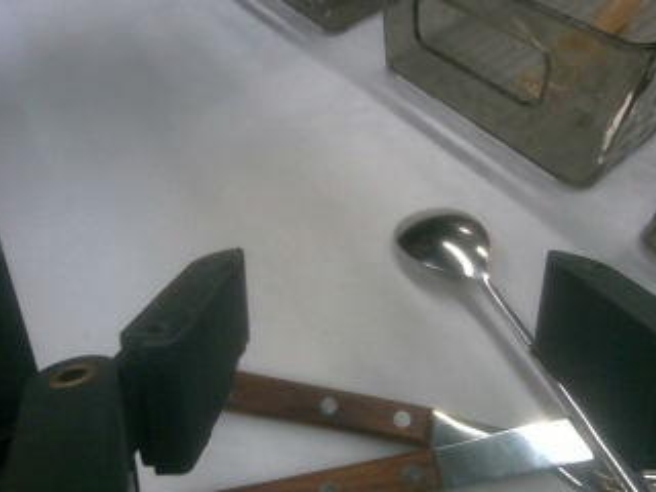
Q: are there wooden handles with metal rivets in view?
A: Yes
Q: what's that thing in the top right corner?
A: It's a smoky see-through container.
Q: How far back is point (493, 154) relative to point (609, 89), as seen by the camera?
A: 0.066 meters.
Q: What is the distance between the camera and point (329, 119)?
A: 0.265 meters.
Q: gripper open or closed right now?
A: Open
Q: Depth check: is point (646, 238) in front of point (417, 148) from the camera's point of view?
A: Yes.
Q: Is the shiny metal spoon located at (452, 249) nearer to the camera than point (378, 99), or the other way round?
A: The shiny metal spoon located at (452, 249).
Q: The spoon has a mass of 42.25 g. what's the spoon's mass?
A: 42.25 g
